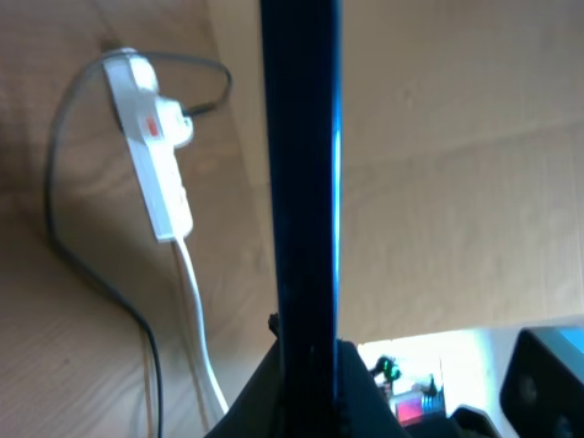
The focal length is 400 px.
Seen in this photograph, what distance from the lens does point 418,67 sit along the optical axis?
790 millimetres

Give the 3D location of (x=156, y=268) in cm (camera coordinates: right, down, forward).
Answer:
(-15.0, 5.5, 45.5)

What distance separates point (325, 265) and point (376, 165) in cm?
81.4

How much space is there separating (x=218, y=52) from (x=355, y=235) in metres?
0.488

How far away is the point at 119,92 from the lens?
0.426 m

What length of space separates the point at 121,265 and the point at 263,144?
53.4cm

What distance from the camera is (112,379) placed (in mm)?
351

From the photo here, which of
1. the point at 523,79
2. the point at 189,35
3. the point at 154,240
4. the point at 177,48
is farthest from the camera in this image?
the point at 523,79

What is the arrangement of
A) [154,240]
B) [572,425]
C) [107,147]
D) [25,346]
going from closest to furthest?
[572,425], [25,346], [107,147], [154,240]

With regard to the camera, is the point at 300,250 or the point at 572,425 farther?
the point at 572,425

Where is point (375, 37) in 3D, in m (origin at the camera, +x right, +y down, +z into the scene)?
(0.169, -0.365, 0.793)

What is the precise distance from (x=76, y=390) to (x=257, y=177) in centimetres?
62.9

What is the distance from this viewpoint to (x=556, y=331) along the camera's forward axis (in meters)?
0.137

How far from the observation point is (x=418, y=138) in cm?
82.0

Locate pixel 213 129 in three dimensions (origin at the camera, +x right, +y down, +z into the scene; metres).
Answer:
(-0.140, -0.160, 0.730)

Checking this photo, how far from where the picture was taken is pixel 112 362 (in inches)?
13.98

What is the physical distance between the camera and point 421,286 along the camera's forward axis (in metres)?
0.881

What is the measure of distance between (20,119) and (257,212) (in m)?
0.619

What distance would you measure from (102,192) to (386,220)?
0.617m

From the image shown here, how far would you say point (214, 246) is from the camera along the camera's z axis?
0.633 meters

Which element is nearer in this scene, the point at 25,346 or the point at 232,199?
the point at 25,346

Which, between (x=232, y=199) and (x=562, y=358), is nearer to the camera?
(x=562, y=358)

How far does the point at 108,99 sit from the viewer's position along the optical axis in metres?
0.426
